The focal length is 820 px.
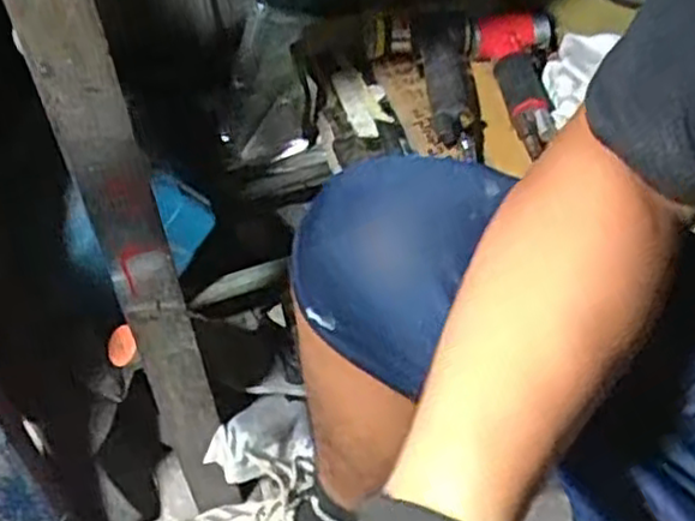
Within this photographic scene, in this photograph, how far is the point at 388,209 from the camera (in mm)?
434

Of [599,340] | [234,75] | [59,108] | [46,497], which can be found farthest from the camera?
[234,75]

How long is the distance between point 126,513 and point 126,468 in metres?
0.075

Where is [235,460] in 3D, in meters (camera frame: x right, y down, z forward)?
(-0.107, 0.192, 0.791)

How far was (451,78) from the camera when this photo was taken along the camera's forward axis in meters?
0.775

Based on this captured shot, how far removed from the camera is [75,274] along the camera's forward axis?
32.21 inches

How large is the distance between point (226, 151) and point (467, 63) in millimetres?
629

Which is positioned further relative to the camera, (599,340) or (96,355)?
(96,355)

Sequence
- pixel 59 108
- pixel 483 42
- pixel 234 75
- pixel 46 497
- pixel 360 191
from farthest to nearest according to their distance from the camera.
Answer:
pixel 234 75 → pixel 483 42 → pixel 46 497 → pixel 59 108 → pixel 360 191

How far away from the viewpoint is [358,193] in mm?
436

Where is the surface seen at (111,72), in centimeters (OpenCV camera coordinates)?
(-14.6, -11.6, 51.0)

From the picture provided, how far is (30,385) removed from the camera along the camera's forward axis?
0.742 metres

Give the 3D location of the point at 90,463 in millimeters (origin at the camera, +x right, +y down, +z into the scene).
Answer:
(-251, 199, 807)

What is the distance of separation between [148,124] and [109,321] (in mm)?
429

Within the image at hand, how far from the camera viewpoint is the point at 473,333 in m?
0.337

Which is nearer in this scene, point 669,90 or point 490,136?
point 669,90

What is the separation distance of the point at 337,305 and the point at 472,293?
120 millimetres

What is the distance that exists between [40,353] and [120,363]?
8.6 centimetres

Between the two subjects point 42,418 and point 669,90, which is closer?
point 669,90

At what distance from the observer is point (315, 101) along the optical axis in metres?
0.917

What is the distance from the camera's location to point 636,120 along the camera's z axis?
1.133 feet

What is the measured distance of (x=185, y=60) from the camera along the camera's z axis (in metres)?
1.141

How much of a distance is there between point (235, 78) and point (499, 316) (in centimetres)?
98.6
